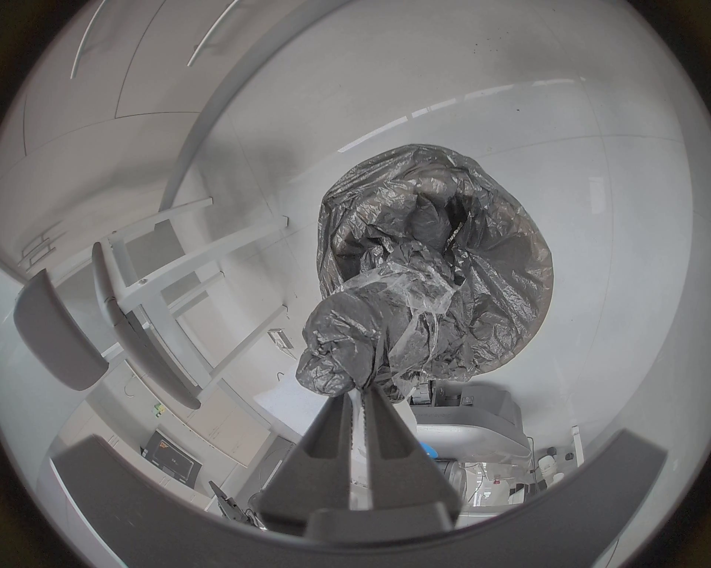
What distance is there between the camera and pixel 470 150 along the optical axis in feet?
0.88

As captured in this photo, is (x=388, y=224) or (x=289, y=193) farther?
(x=289, y=193)

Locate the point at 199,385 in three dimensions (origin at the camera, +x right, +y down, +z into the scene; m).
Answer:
(-0.380, 0.246, 0.352)

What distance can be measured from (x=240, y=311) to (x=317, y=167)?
78.4 centimetres

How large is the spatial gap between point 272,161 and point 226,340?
124.6 centimetres

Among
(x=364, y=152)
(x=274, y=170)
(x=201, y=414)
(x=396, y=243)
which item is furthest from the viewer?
(x=201, y=414)

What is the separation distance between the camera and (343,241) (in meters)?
0.18

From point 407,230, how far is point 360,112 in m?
0.33

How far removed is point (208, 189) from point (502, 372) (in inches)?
46.18

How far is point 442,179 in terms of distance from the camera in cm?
12.1

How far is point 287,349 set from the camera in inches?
33.07

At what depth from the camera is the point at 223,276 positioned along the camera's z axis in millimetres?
753

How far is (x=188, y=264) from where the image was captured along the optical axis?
27.2cm

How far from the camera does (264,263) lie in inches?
24.14

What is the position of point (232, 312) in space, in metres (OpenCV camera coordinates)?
(-0.644, 0.148, 0.896)

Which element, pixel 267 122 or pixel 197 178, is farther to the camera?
pixel 197 178

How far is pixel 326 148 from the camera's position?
14.26 inches

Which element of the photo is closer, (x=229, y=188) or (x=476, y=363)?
(x=476, y=363)

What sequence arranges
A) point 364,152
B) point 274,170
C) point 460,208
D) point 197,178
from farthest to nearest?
point 197,178, point 274,170, point 364,152, point 460,208

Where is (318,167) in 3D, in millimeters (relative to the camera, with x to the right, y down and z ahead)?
(-84, -265, 390)

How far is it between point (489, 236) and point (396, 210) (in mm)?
84

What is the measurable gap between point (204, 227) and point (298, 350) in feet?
2.21

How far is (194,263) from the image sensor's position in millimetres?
284
